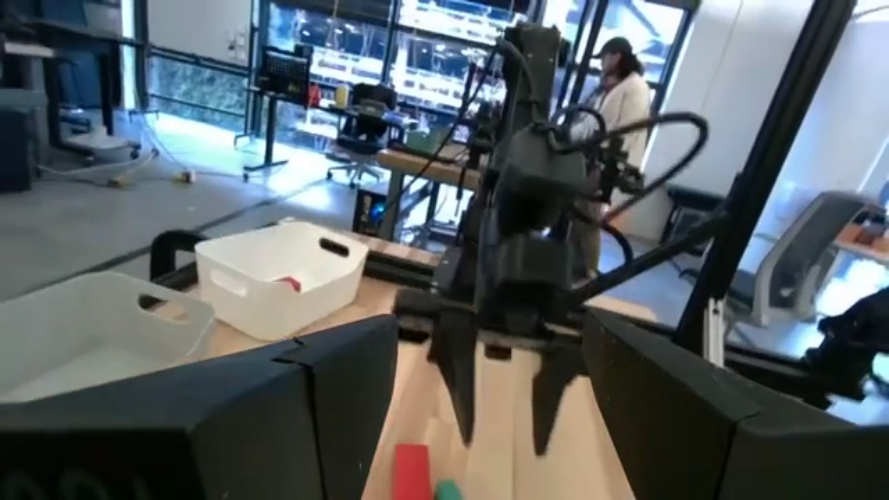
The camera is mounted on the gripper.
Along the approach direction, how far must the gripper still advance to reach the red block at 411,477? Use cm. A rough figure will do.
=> 19
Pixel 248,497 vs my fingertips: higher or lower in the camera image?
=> lower
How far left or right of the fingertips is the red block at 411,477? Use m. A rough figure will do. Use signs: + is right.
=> -0.04
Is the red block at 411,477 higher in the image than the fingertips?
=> no
